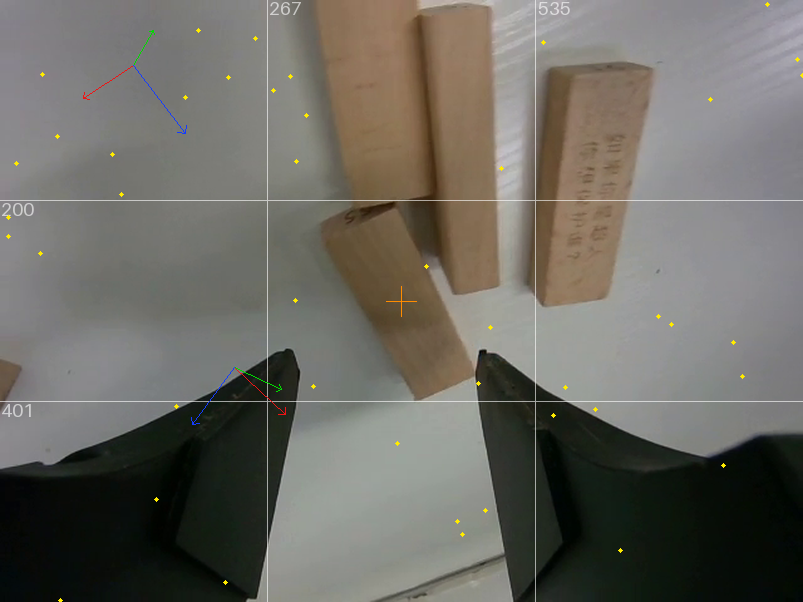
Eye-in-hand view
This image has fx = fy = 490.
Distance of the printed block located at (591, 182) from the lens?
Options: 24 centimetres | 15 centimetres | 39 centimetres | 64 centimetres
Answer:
15 centimetres
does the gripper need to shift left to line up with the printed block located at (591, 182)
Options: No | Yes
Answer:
No
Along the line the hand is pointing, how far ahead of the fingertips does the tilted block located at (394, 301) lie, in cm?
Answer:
2 centimetres
